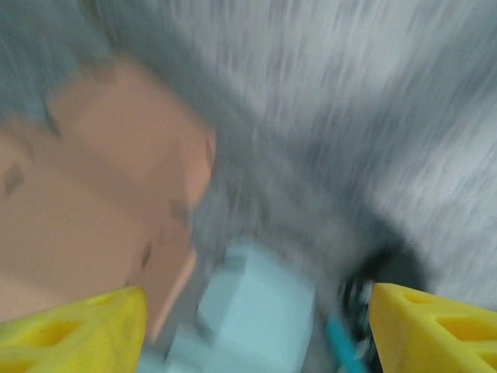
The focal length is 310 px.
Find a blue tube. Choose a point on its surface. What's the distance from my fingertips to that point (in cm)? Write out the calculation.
Where the fingertips would meet: pixel (256, 301), depth ~ 9.3 cm
Blue tube: pixel (340, 342), depth ~ 50.1 cm
Forward = object depth - fingertip depth = 50.1 - 9.3 = 40.8 cm
Right of the fingertips ~ 14.5 cm
Down from the fingertips ~ 22.2 cm
Straight-line distance = sqrt(forward**2 + right**2 + down**2) = sqrt(40.8**2 + 14.5**2 + 22.2**2) = 48.7 cm
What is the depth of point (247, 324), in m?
0.42
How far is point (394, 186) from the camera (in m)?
0.56
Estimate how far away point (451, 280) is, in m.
0.72
